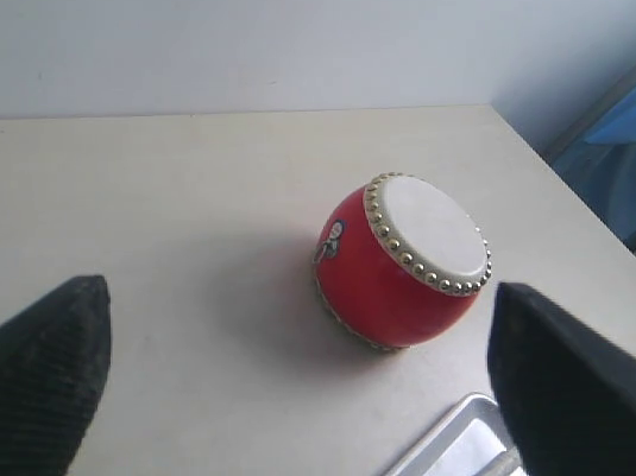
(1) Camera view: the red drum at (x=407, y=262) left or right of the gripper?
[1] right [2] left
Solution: 1
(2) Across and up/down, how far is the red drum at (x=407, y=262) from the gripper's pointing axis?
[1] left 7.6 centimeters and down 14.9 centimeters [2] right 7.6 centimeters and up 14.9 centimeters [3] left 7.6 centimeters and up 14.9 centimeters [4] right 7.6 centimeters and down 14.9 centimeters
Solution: 4
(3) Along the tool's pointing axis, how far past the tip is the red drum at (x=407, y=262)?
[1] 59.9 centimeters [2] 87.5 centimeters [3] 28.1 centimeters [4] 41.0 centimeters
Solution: 3
